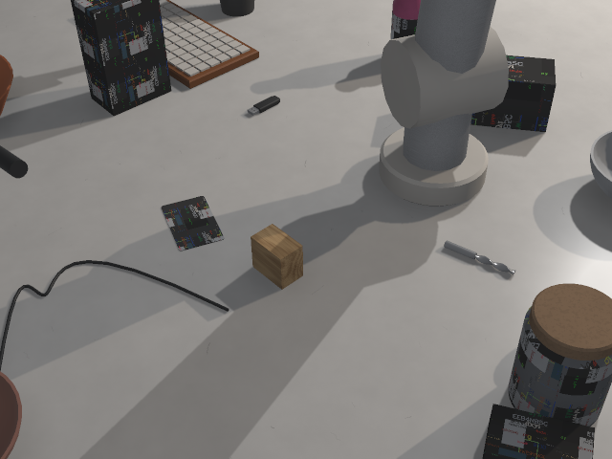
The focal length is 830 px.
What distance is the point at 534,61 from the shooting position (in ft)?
3.636

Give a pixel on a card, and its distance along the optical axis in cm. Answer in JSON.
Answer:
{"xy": [192, 223], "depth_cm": 98.1}

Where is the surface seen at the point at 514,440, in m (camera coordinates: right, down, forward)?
(0.181, 0.182, 0.718)

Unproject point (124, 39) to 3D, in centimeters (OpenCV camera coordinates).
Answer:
(-24.0, -25.1, 110.0)

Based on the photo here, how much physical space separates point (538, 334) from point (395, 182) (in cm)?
34.4

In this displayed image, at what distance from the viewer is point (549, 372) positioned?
70.6 centimetres

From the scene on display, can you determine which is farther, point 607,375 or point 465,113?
point 465,113

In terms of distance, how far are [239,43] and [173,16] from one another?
0.142 metres

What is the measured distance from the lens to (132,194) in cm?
102.4

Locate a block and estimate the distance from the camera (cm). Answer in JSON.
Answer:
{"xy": [277, 256], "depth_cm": 87.2}

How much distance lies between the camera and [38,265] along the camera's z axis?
36.66 inches

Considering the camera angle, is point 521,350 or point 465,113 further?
point 465,113

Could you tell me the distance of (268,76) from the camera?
1228 mm

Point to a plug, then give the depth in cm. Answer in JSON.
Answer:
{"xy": [264, 105], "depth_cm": 115.4}

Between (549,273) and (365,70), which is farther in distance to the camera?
(365,70)

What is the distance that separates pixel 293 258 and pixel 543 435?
1.020ft

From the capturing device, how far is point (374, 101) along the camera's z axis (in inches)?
46.20

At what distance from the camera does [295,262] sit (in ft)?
2.920

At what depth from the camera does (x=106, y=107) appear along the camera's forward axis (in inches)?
45.57

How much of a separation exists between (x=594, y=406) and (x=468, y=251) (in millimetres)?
247
